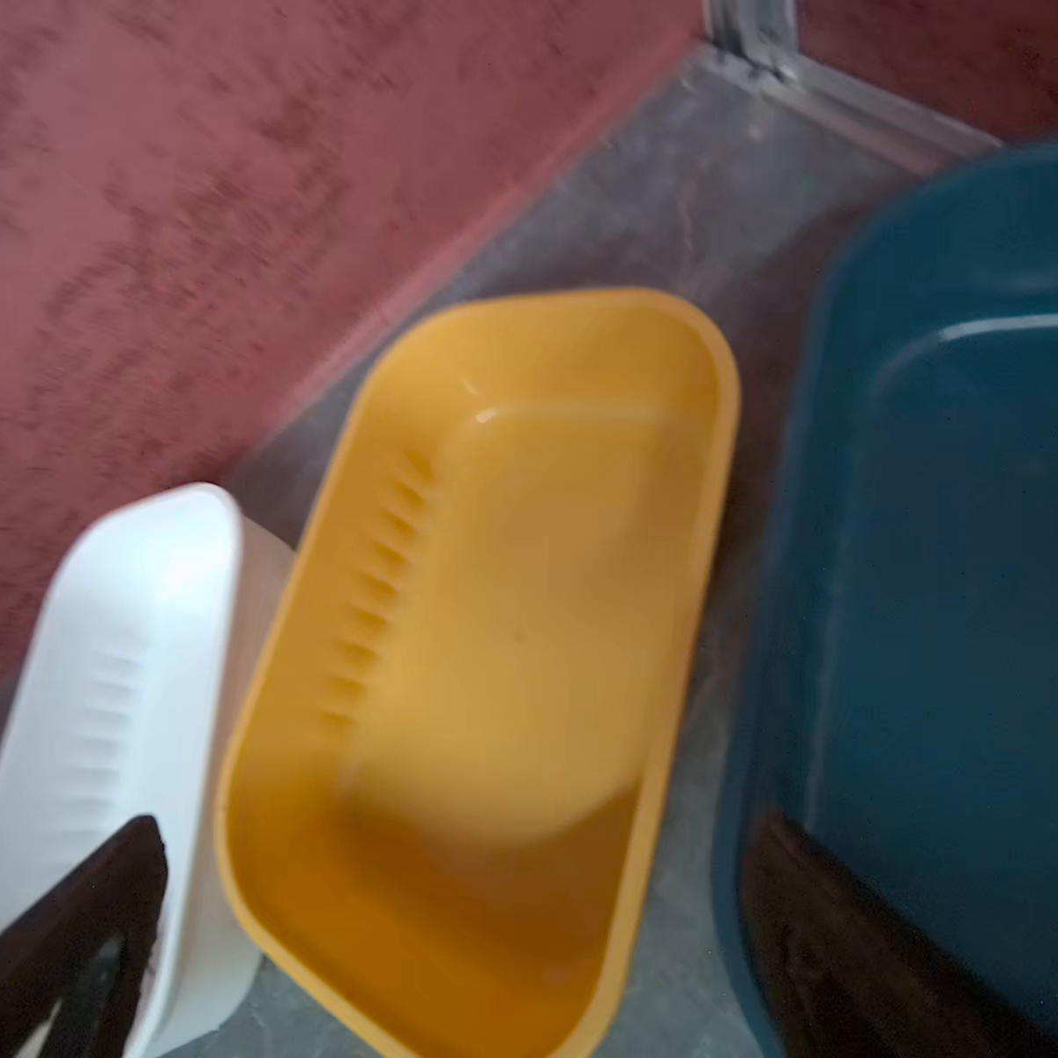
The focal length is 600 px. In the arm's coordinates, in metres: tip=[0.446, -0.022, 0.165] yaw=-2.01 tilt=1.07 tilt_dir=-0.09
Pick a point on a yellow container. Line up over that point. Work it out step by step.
Yellow container: pixel (443, 784)
Spot straight below the gripper: (674, 853)
Error right in the picture ≈ -0.089 m
Error up in the picture ≈ 0.025 m
Picture right, in the arm's axes = (cos(yaw), sin(yaw)) = (cos(-2.01), sin(-2.01)) = (-0.425, -0.905)
Picture up, in the arm's axes = (-sin(yaw), cos(yaw)) = (0.905, -0.425)
Move = error right · picture right + error up · picture up = -0.089 · (-0.425, -0.905) + 0.025 · (0.905, -0.425) = (0.060, 0.070) m
Target = tip + move = (0.446, -0.022) + (0.060, 0.070) = (0.506, 0.048) m
Distance to move = √(0.060² + 0.070²) = 0.092 m
Already lined up (within 0.02 m)? 0.092 ≥ 0.02, so no
